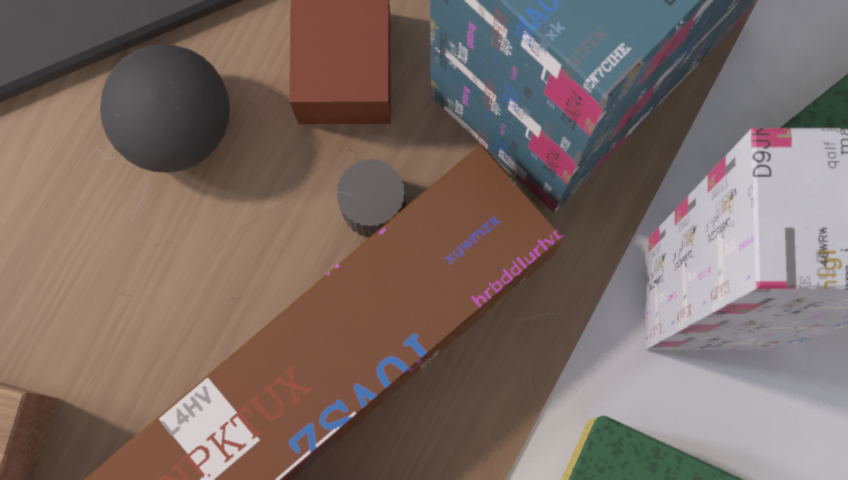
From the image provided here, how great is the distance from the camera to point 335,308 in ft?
1.59

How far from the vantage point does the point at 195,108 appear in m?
0.50

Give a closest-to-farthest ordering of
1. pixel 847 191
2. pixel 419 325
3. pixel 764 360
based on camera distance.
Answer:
1. pixel 847 191
2. pixel 419 325
3. pixel 764 360

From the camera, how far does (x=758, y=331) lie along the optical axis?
45.0 cm

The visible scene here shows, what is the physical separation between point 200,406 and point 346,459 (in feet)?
0.20

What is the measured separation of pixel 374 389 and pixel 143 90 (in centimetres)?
12.1

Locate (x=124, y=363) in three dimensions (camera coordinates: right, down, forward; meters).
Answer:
(-0.102, 0.042, 0.523)

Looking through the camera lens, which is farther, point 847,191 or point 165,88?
point 165,88

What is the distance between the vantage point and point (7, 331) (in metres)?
0.52

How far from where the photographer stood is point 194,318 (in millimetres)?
525

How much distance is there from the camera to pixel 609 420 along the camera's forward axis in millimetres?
486

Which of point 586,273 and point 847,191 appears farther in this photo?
point 586,273

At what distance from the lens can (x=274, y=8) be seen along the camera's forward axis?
54.0cm

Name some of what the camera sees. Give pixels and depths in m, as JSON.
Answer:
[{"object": "ball", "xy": [164, 108], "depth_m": 0.492}, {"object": "block", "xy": [340, 61], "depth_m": 0.503}]

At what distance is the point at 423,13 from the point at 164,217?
4.53 inches

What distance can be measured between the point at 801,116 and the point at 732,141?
0.108 feet

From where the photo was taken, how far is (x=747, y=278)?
352 millimetres

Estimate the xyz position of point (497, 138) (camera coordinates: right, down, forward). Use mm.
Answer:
(24, -33, 502)
